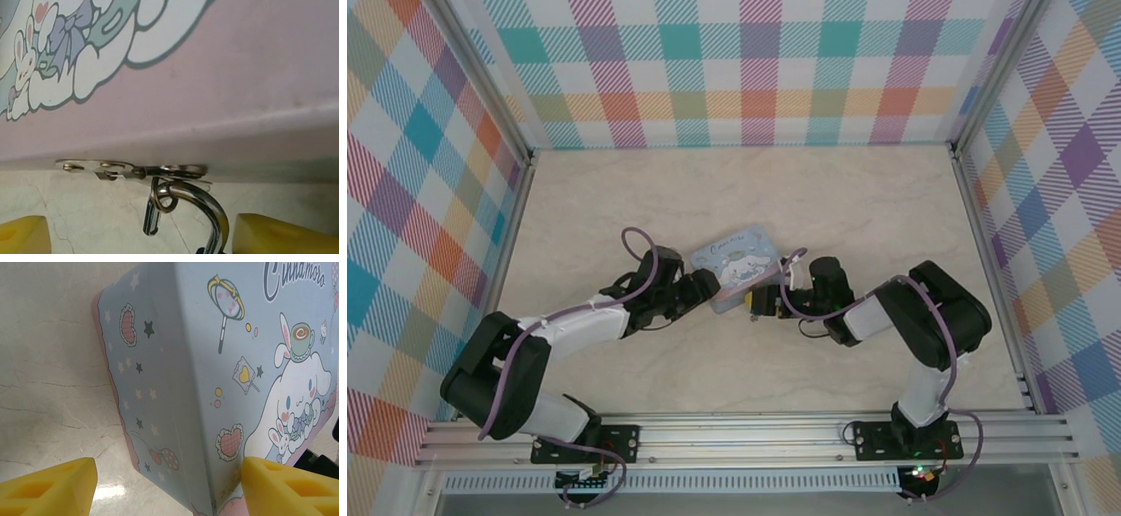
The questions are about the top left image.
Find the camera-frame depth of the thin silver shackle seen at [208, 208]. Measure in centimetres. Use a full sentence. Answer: The thin silver shackle seen at [208, 208] appears at a camera distance of 8.5 centimetres.
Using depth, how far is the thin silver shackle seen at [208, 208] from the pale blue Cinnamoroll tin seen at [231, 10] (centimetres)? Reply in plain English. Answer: Straight-line distance, the thin silver shackle seen at [208, 208] to the pale blue Cinnamoroll tin seen at [231, 10]: 5.5 centimetres.
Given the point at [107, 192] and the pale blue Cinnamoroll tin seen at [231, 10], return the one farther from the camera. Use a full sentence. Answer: Of the pair the point at [107, 192] and the pale blue Cinnamoroll tin seen at [231, 10], the one farther out is the point at [107, 192].
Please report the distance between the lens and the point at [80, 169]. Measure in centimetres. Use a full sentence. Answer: The range from the camera to the point at [80, 169] is 8.0 centimetres.
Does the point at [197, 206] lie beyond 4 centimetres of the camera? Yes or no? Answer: Yes
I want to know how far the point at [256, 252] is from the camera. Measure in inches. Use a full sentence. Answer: From where the picture was taken, the point at [256, 252] is about 3.2 inches away.
